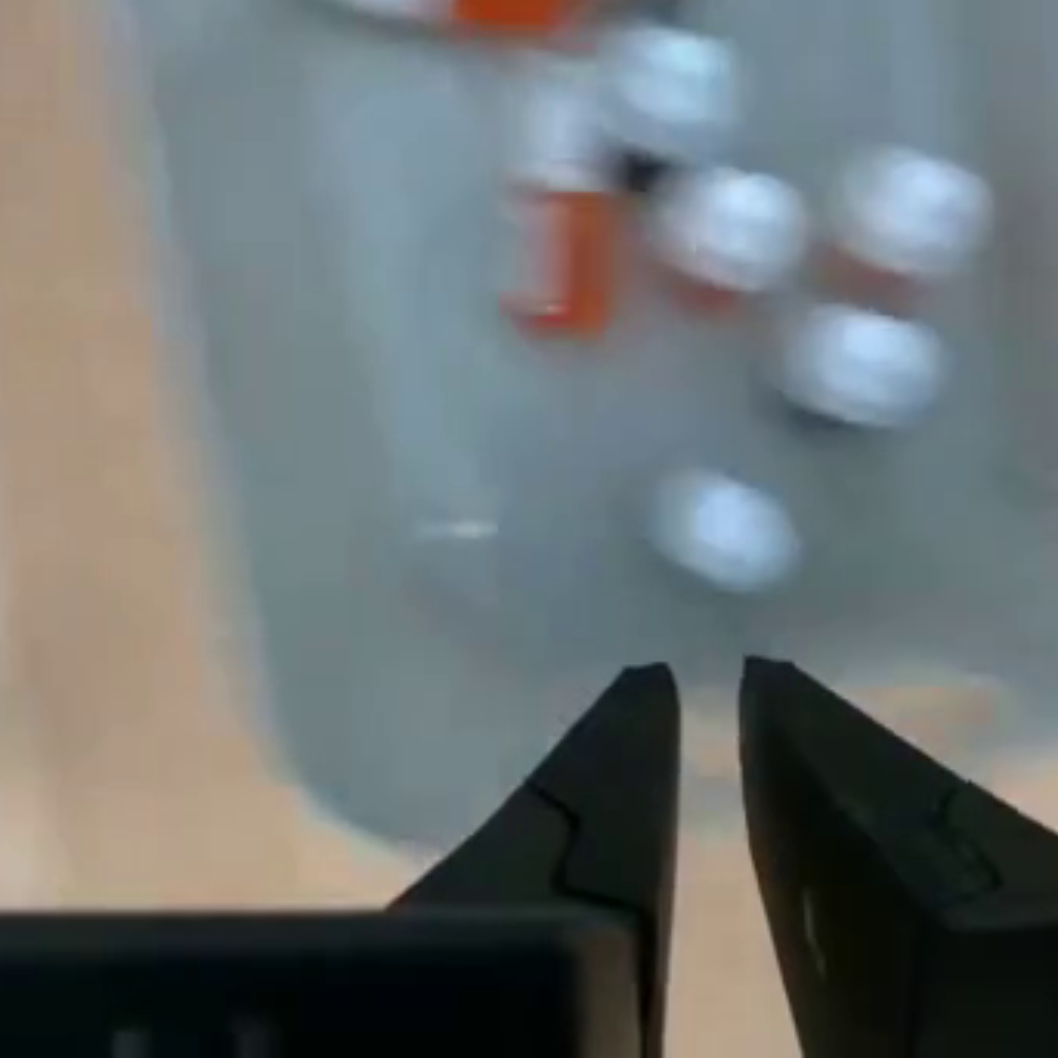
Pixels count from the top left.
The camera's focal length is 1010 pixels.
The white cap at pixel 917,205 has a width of 30 mm.
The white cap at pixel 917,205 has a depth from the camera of 194 mm.
